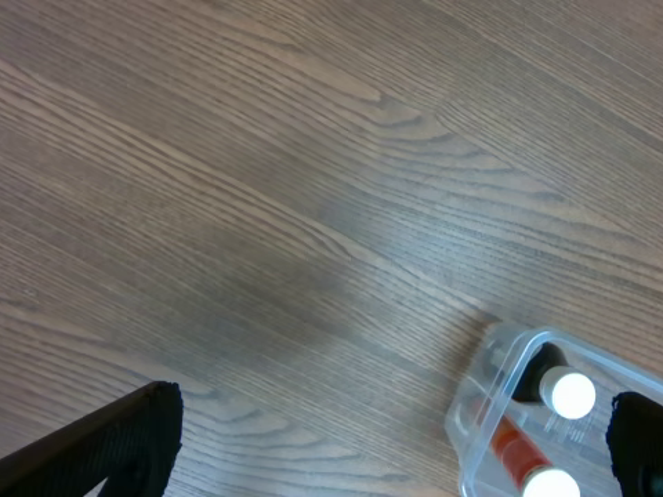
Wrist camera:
Relative to the gripper, the white cap at (565, 385) is on the right.
Relative to the gripper, the container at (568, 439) is on the right.
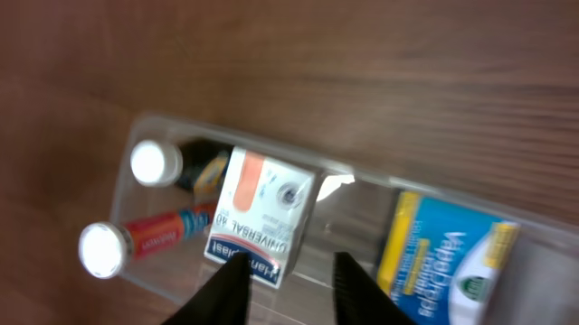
Relative to the gripper, the container at (536, 293) is on the right.
Relative to the gripper, the white cap at (156, 157) is on the left.
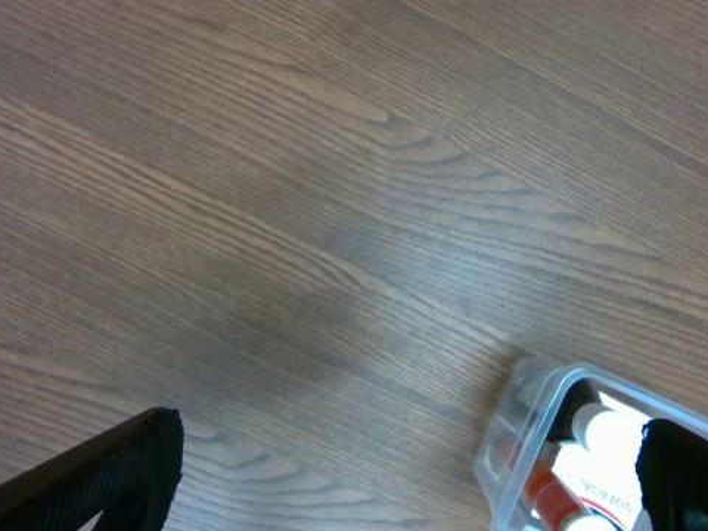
Relative to the gripper, the container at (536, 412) is on the right.
